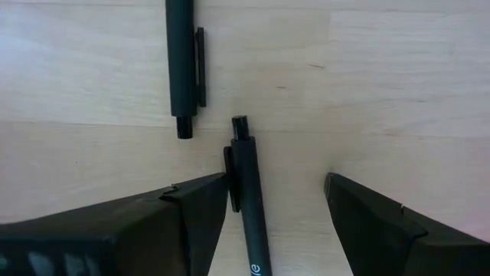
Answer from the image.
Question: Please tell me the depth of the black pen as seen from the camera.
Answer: 10.8 centimetres, roughly.

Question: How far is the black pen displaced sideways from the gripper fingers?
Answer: 0.9 centimetres to the left, approximately.

